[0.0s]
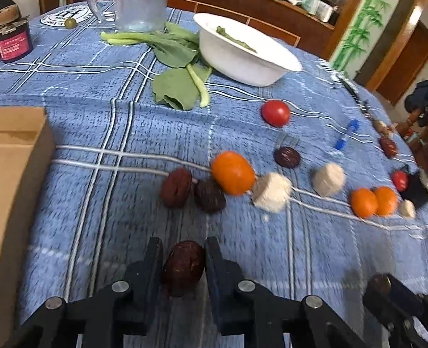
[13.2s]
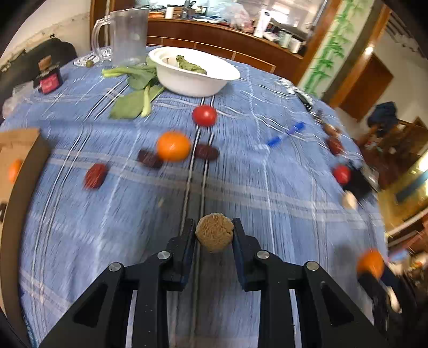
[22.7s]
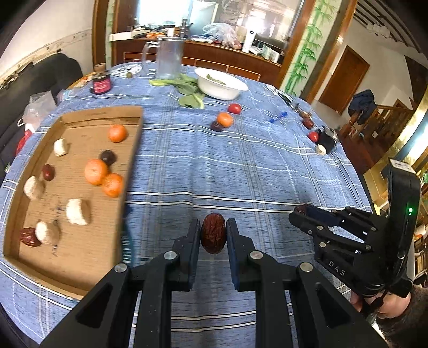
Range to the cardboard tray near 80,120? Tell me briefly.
The camera is 242 millimeters from the cardboard tray near 80,120.
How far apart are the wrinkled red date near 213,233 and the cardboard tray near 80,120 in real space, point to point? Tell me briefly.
~347 millimeters
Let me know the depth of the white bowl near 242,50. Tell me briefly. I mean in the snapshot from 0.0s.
About 204 millimeters.
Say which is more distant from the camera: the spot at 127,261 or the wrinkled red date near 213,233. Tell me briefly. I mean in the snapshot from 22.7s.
The spot at 127,261 is the farther one.
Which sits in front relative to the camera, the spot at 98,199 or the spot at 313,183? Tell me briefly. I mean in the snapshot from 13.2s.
The spot at 98,199 sits closer.
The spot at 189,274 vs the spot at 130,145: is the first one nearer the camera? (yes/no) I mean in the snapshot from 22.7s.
yes
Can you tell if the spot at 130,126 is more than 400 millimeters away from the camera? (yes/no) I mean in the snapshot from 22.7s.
no
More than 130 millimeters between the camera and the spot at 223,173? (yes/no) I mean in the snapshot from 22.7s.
yes
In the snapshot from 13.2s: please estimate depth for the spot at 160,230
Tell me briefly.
That's 131 millimeters.
